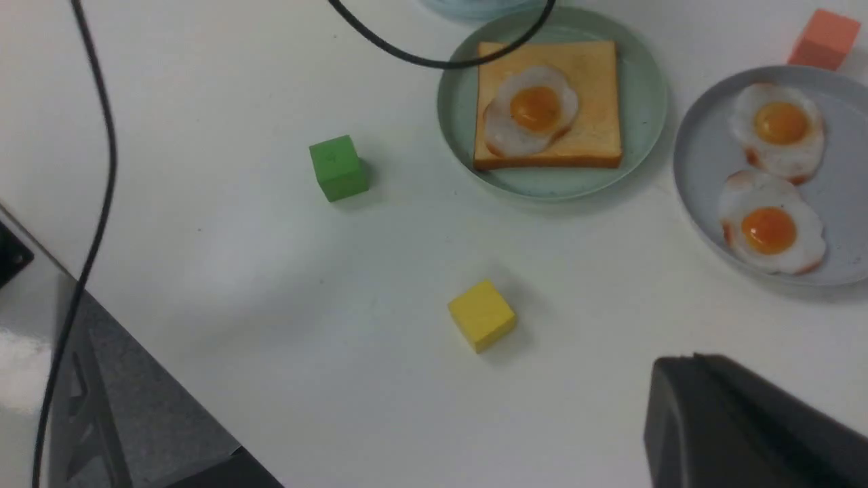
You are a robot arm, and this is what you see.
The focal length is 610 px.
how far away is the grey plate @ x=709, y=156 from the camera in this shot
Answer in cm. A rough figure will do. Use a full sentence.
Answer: Along the camera's viewing axis, the grey plate @ x=709, y=156 is 49 centimeters out.
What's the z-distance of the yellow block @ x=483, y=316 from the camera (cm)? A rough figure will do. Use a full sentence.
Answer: The yellow block @ x=483, y=316 is at a depth of 43 centimeters.
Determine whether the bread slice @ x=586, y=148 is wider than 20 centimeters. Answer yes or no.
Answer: No.
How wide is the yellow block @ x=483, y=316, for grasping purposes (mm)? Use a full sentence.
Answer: To fit around the yellow block @ x=483, y=316, the fingers should spread 37 millimeters.
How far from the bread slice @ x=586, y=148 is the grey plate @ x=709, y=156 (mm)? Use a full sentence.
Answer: The straight-line distance between the grey plate @ x=709, y=156 and the bread slice @ x=586, y=148 is 99 millimeters.
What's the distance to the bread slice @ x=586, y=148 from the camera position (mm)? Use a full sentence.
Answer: The depth of the bread slice @ x=586, y=148 is 485 millimeters.
